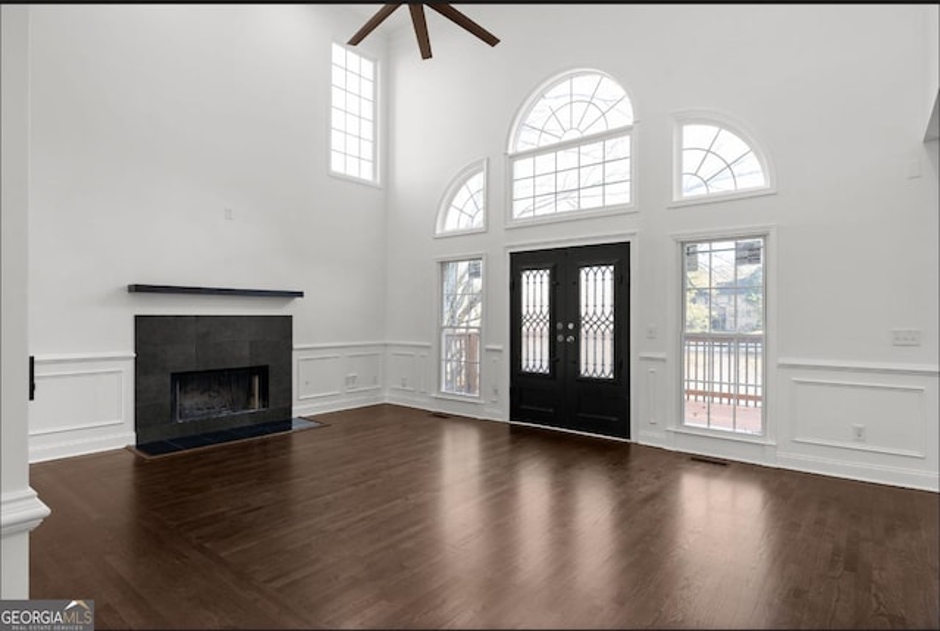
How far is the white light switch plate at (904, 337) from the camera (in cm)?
419.1
